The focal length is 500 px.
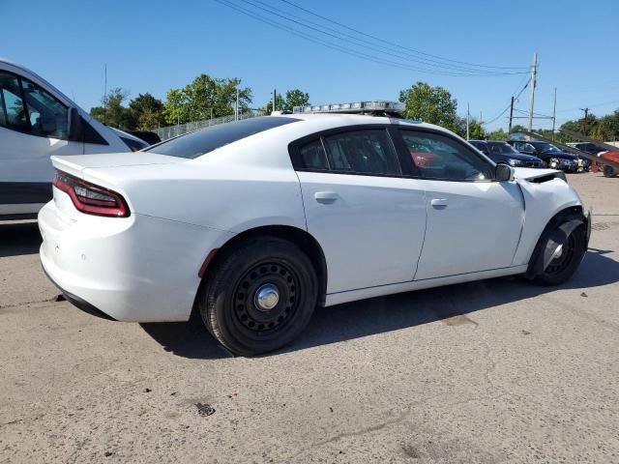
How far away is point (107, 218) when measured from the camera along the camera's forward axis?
264 cm

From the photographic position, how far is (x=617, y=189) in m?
16.9

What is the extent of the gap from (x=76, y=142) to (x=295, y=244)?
13.0 ft

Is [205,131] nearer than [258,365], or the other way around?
[258,365]

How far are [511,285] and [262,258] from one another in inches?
116

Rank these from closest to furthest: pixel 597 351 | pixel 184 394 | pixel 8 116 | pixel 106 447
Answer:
pixel 106 447 → pixel 184 394 → pixel 597 351 → pixel 8 116

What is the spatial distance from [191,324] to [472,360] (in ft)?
6.35

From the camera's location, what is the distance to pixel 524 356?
3.29 metres

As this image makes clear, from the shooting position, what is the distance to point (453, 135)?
4.11 m

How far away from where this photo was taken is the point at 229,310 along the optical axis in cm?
293

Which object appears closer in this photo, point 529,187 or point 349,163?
point 349,163

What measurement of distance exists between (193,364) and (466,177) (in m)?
2.60

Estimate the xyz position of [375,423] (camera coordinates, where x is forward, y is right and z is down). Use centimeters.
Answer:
(244, 32, 94)

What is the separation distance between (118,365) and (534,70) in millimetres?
51643

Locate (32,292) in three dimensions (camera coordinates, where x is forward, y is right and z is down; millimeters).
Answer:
(4137, -2295, 501)

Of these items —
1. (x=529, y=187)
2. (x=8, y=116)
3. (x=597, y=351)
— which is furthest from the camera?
(x=8, y=116)

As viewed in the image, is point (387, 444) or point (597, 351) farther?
point (597, 351)

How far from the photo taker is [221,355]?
311 cm

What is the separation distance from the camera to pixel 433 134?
13.1 feet

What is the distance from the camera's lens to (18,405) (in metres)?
2.45

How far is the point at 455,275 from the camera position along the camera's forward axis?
396 centimetres

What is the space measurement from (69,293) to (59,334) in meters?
0.71

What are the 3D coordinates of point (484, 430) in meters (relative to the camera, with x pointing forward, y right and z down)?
(2.42, 0.85, 0.96)
